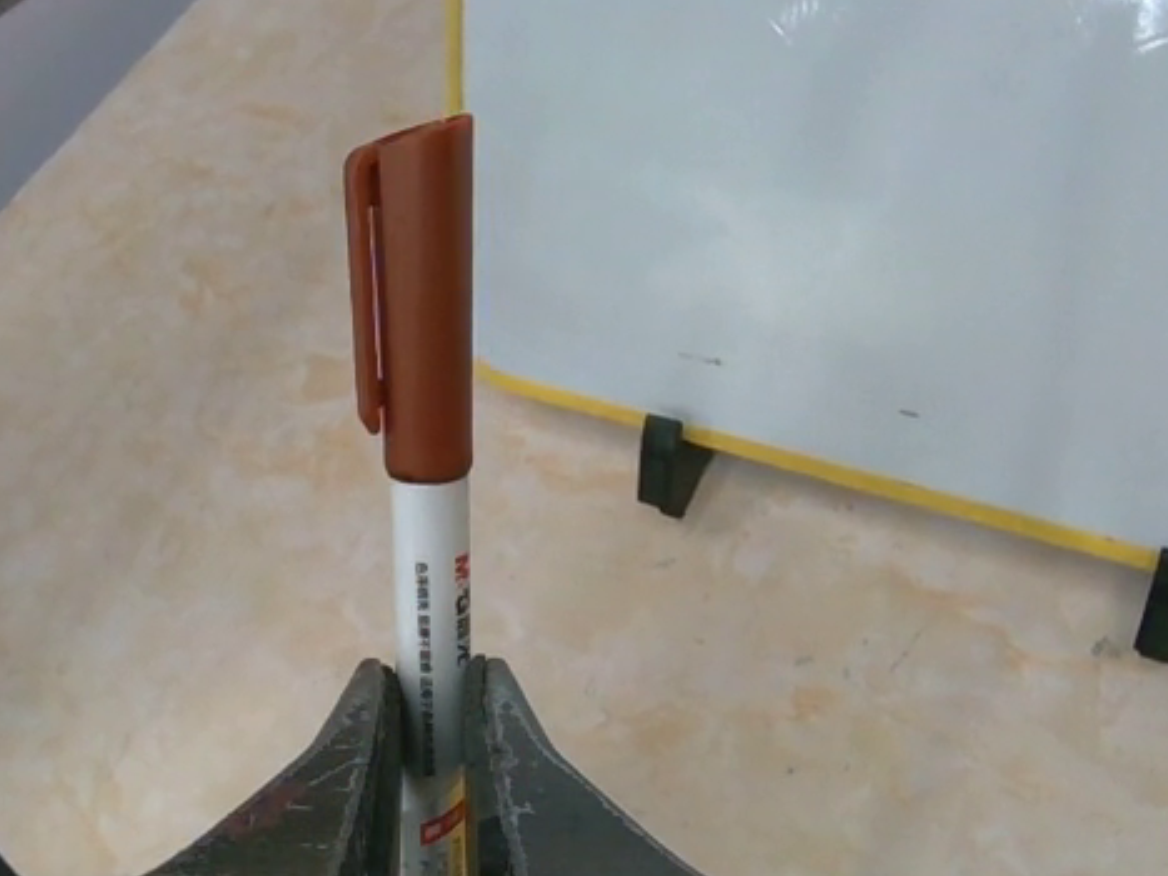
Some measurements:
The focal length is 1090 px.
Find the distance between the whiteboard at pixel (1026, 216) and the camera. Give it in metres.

Close to 0.284 metres.

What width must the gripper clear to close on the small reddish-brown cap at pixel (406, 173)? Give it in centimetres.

Somewhere near 1.3 centimetres.

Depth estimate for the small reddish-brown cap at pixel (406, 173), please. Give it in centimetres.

It's 11.9 centimetres away.

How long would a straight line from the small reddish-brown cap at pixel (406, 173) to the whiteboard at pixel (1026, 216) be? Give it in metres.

That's roughly 0.230 metres.

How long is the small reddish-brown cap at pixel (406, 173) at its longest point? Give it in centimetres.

That's around 4.0 centimetres.

